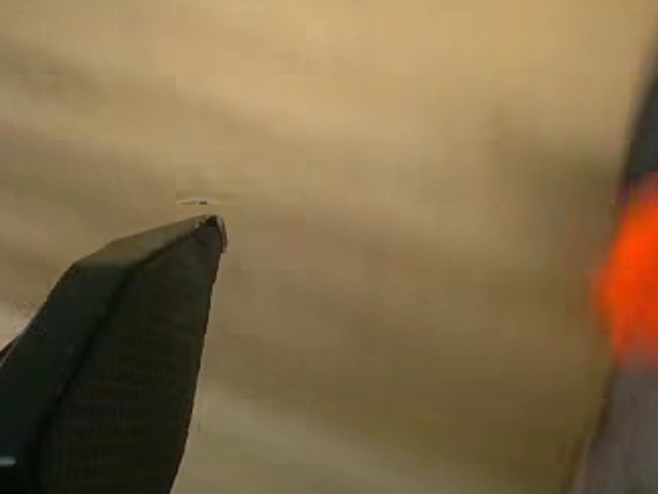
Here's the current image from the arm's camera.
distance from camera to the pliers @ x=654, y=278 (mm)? 144
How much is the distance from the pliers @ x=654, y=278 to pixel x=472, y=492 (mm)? 55
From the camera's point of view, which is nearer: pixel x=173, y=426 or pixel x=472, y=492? pixel x=173, y=426
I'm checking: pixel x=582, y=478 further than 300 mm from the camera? no
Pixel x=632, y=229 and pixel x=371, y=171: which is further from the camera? pixel x=371, y=171
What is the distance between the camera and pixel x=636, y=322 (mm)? 143
